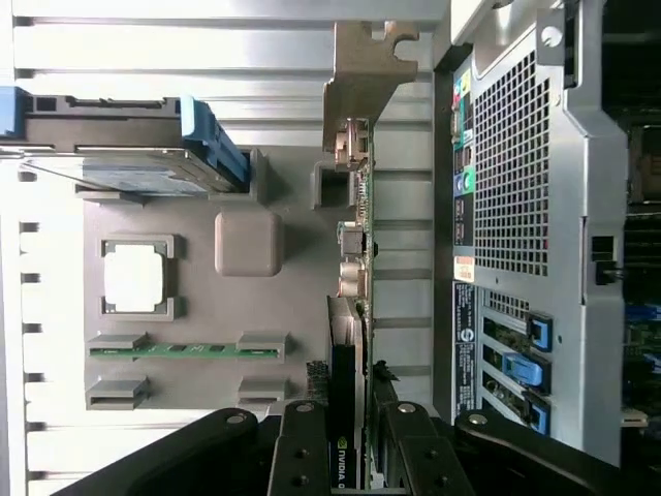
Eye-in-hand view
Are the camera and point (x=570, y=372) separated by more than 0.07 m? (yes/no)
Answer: Yes
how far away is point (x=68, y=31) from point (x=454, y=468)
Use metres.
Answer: 0.400 m
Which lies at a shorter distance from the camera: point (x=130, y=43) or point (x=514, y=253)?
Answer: Point (x=514, y=253)
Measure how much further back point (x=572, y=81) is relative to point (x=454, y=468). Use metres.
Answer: 0.103 m
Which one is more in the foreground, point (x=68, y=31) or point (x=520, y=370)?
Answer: Point (x=520, y=370)
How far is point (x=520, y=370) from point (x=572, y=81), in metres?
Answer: 0.138 m
